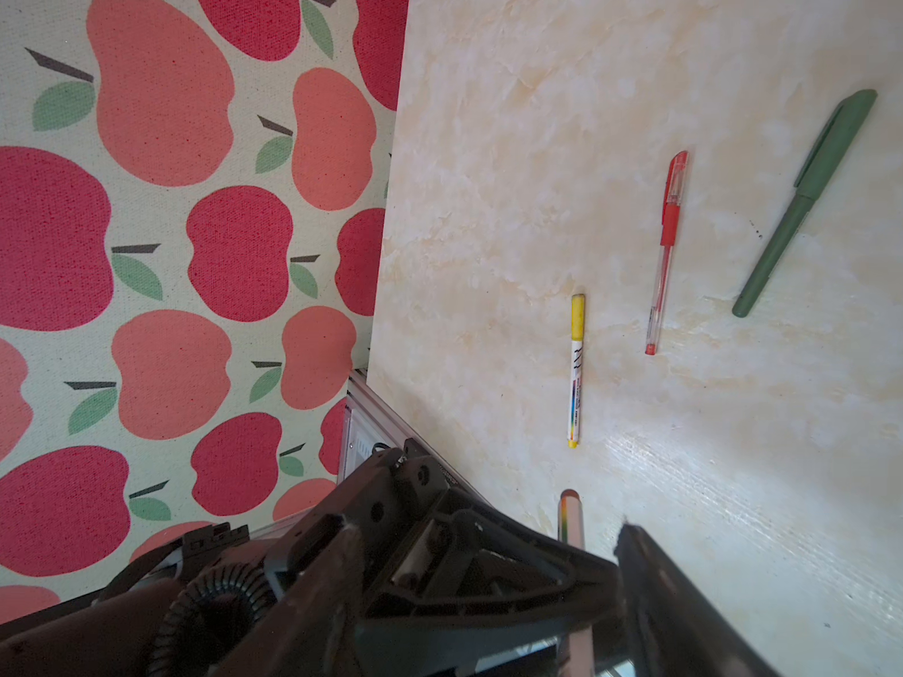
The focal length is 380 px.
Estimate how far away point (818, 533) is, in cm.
25.5
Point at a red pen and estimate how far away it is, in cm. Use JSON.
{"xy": [673, 194], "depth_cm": 30.3}
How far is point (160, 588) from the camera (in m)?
0.138
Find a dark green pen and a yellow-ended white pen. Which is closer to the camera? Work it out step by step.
Dark green pen: pixel (837, 135), depth ≈ 23.4 cm
Yellow-ended white pen: pixel (577, 299), depth ≈ 36.7 cm
Compare the depths: 23.4 < 36.7
Closer to the camera: dark green pen
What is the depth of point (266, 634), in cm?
6.5
